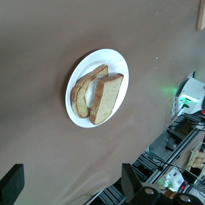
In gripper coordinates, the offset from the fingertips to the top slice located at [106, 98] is 7 cm right, 5 cm up and 27 cm forward.
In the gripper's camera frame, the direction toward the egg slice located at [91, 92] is up.
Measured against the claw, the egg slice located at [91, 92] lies right.
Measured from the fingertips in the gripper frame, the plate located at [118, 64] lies 11 cm right, 15 cm up and 32 cm forward.
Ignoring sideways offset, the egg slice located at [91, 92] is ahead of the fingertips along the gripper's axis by 28 cm.
